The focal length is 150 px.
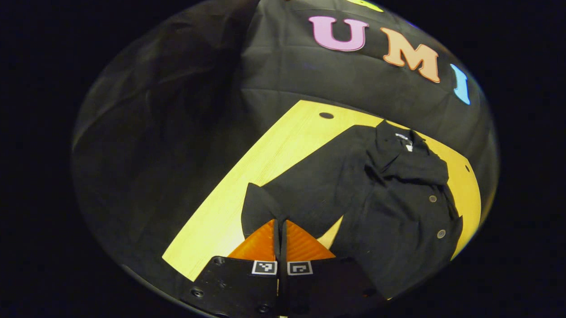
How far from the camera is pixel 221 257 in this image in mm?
62

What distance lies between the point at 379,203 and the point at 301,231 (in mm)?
152

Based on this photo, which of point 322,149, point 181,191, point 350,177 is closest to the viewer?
point 350,177

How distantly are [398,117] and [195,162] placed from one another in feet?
3.214

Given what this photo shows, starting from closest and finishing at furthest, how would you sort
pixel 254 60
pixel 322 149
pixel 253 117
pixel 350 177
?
pixel 350 177
pixel 322 149
pixel 254 60
pixel 253 117

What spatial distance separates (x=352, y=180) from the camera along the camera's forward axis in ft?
0.737

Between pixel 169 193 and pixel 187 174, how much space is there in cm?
11.5

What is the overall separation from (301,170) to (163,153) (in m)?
0.421

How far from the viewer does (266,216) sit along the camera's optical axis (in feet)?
0.564

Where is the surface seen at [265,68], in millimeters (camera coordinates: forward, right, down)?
(648, -96, -582)

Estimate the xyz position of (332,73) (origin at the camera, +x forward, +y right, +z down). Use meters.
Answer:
(0.569, 0.248, -0.495)

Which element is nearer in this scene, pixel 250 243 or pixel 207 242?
pixel 250 243

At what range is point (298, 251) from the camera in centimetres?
8.4

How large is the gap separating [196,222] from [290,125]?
0.342 meters

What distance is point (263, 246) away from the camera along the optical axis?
88mm

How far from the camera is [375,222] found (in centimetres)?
16.0

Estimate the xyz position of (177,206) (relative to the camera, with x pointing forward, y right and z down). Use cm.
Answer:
(39.1, -38.5, 19.8)

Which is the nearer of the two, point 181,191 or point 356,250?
point 356,250

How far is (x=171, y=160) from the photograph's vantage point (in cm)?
37.1

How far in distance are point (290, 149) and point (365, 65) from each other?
642 millimetres

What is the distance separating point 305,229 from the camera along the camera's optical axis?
165 mm

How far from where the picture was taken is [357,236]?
5.87 inches

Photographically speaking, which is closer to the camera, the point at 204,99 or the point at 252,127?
the point at 204,99
